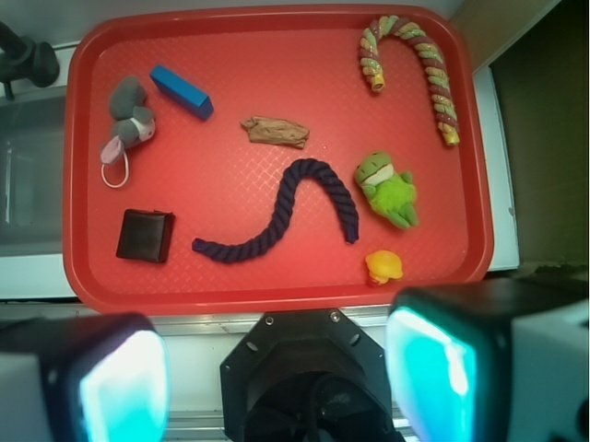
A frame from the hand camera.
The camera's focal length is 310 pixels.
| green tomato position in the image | Green tomato not found. |
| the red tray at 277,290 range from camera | 11.2 inches. |
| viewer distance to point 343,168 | 11.8 inches. |
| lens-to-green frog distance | 10.5 inches. |
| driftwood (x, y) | 275,130 |
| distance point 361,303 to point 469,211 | 5.7 inches. |
